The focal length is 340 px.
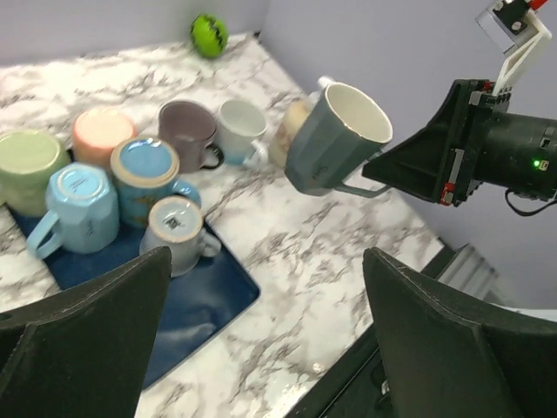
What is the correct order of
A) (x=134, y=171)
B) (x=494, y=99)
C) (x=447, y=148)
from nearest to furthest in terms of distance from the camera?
(x=494, y=99) → (x=447, y=148) → (x=134, y=171)

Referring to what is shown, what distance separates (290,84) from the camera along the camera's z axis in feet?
2.711

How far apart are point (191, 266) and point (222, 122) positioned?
0.237 meters

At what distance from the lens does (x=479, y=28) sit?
575 millimetres

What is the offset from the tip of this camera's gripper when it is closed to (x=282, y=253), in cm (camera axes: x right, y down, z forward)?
(0.9, 5.0, 42.6)

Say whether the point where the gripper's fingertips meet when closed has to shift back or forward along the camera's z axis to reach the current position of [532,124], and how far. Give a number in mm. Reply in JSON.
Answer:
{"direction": "forward", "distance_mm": 97}

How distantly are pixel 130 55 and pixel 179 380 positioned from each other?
2.026ft

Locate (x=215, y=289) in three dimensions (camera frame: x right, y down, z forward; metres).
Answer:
(-0.096, 0.112, 0.500)

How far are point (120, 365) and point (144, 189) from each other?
1.162 feet

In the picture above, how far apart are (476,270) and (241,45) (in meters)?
0.753

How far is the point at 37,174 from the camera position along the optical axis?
1.334 feet

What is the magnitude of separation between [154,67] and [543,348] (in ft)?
2.551

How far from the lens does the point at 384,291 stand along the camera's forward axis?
4.72 inches

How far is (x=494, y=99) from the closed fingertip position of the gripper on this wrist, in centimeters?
20.6

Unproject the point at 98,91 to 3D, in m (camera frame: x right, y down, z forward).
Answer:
(-0.329, -0.219, 0.611)

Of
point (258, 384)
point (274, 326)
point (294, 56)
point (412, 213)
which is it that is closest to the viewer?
point (258, 384)

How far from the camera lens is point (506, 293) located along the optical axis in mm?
718

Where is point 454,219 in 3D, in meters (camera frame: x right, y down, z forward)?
(0.381, 0.013, 0.743)

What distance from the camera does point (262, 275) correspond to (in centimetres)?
54.2

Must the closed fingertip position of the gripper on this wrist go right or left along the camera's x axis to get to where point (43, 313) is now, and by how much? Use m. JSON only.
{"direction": "left", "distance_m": 0.050}

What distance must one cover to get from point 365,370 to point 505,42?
0.461 metres

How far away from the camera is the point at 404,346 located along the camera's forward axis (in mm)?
101

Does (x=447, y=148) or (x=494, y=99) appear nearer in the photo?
(x=494, y=99)

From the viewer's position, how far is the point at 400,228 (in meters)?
0.708

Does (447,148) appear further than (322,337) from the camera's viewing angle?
No

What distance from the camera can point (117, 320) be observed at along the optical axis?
102 mm

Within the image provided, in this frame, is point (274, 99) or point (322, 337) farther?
point (274, 99)
